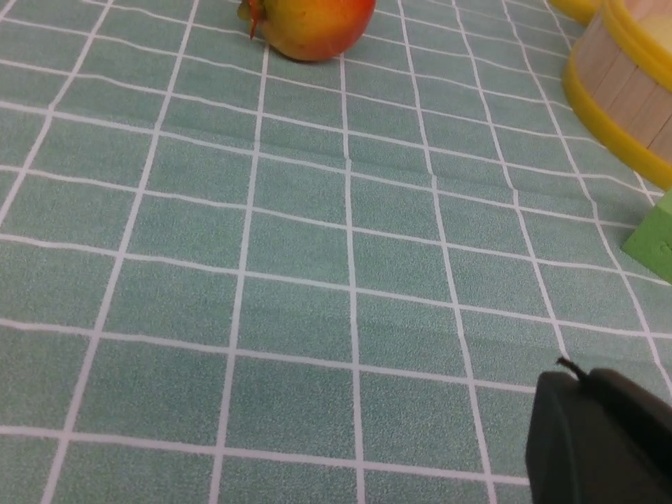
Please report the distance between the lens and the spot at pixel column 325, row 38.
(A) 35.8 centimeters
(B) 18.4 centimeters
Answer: A
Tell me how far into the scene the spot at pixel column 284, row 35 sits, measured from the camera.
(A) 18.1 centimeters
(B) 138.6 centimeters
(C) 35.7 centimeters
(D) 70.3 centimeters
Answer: C
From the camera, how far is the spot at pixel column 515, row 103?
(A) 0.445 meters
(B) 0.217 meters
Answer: A
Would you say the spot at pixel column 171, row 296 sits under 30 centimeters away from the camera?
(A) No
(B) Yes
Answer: B
